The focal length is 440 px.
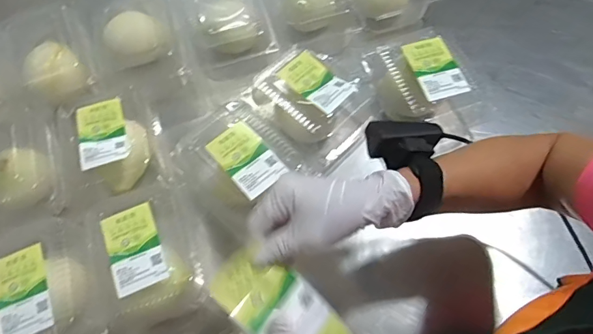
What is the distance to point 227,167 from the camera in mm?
555

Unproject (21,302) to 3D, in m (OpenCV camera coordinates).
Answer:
(-0.309, 0.152, 0.489)

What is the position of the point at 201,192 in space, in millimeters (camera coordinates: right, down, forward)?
(-127, 33, 579)

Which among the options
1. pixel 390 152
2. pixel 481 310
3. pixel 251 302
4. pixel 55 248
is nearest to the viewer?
pixel 251 302

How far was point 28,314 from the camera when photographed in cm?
48.2

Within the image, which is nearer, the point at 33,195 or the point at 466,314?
the point at 33,195

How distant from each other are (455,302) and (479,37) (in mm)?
495

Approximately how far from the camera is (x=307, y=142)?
632mm

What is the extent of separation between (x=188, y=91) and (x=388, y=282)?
532 mm

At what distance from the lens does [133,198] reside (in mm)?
558

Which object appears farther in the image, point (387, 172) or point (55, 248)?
point (55, 248)

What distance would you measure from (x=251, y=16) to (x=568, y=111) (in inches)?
20.08

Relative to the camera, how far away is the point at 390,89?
678 mm

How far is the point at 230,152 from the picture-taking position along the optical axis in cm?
56.2

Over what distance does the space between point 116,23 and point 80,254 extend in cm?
35.1

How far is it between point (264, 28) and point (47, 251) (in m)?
0.434

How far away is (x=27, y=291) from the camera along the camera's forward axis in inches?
19.54

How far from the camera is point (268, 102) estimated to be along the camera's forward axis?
2.036ft

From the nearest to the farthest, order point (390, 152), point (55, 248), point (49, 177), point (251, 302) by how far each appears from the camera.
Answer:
point (251, 302) → point (390, 152) → point (55, 248) → point (49, 177)

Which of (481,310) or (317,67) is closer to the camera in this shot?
(317,67)

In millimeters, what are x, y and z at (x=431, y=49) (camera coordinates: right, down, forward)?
(191, -165, 615)

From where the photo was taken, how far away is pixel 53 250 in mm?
527

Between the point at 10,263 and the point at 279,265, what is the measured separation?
1.130 feet
